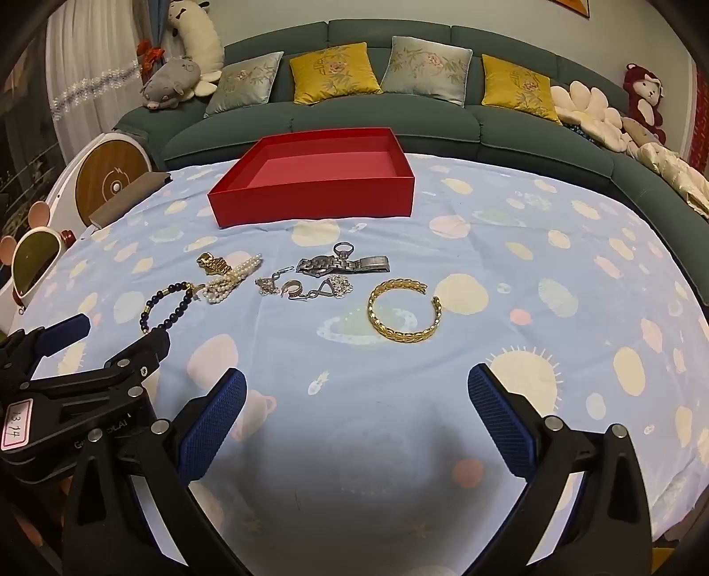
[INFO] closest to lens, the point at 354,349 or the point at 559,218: The point at 354,349
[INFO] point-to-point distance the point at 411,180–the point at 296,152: 290 mm
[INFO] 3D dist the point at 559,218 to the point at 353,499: 414 mm
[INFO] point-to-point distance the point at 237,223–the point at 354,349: 220 mm
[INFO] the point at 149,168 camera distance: 956 mm
